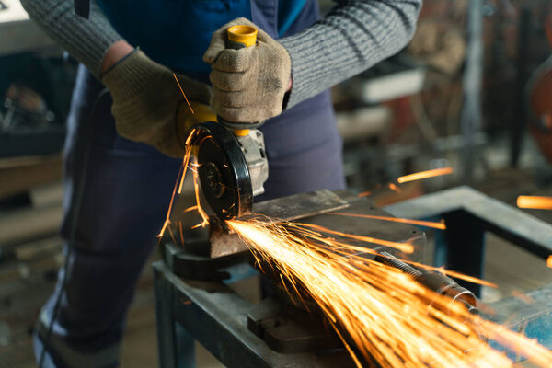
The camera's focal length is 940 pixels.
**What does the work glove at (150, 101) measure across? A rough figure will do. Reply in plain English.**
I'd put it at 0.1 m.

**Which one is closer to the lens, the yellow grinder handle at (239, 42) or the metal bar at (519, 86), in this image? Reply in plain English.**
Looks like the yellow grinder handle.

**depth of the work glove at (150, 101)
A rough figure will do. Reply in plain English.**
Close to 1.2 m.

